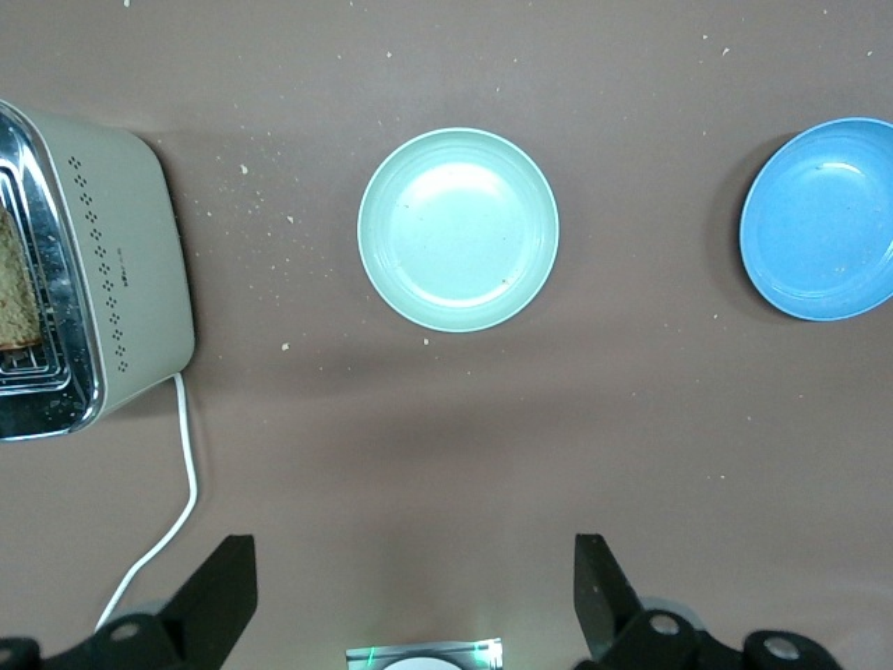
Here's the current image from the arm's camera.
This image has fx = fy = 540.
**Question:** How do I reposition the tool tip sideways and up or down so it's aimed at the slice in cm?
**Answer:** left: 30.3 cm, up: 5.7 cm

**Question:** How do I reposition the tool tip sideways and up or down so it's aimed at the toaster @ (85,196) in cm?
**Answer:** left: 26.3 cm, up: 14.9 cm

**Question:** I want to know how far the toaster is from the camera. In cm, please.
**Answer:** 40.0 cm

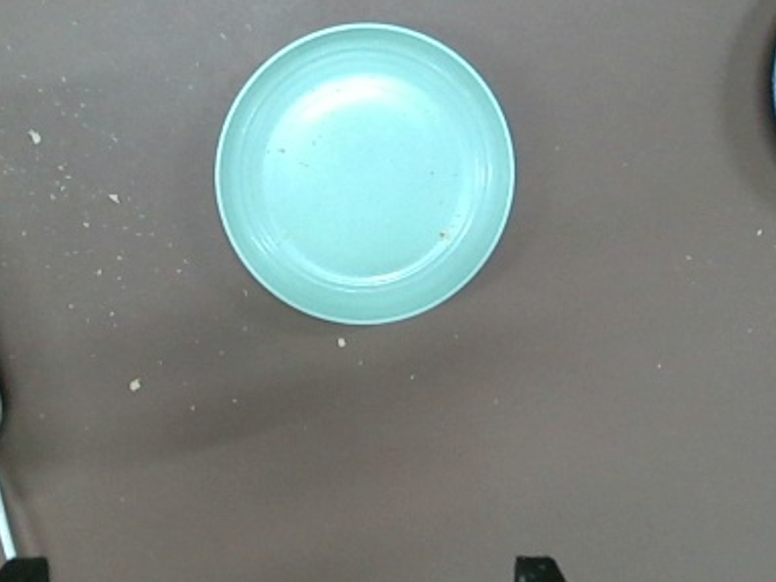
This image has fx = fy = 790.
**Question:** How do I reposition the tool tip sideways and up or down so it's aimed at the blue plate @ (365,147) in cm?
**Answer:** right: 3.1 cm, up: 11.7 cm

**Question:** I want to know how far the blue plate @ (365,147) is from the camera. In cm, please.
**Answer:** 53.4 cm

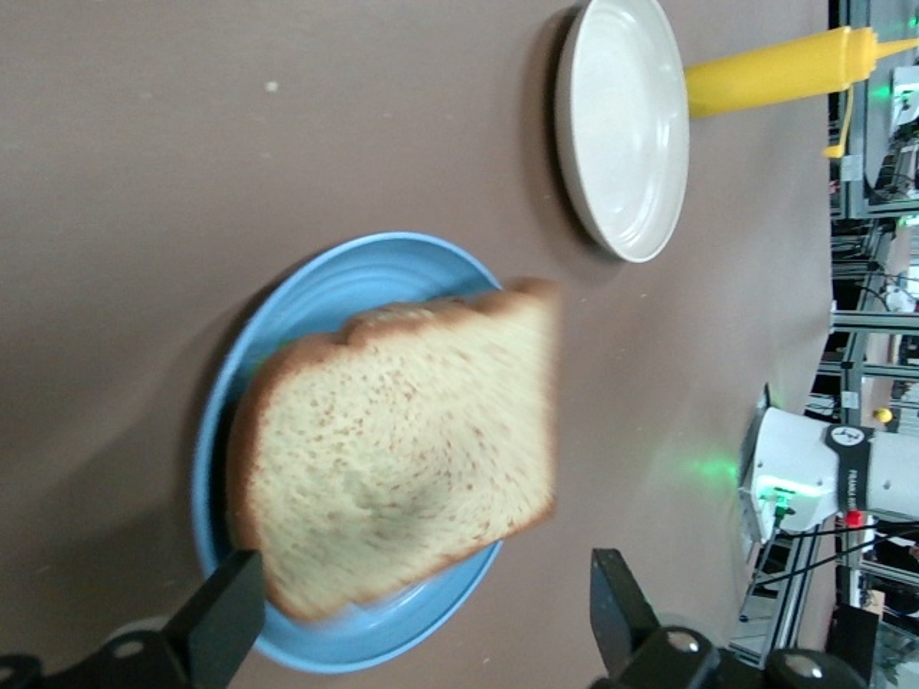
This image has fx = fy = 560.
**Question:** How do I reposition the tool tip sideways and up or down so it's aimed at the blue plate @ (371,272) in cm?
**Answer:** left: 3.4 cm, up: 9.0 cm

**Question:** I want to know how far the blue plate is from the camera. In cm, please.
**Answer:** 26.2 cm

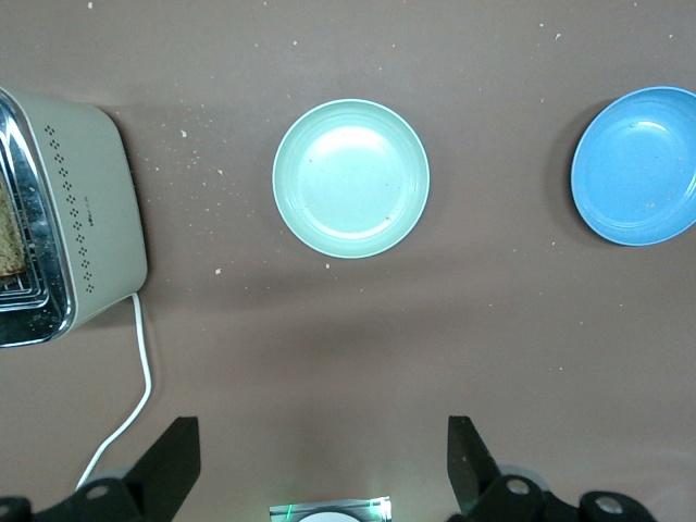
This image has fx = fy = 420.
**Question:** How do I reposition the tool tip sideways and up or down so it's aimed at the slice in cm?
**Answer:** left: 30.7 cm, up: 6.6 cm

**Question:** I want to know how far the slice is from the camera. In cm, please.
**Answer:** 38.9 cm

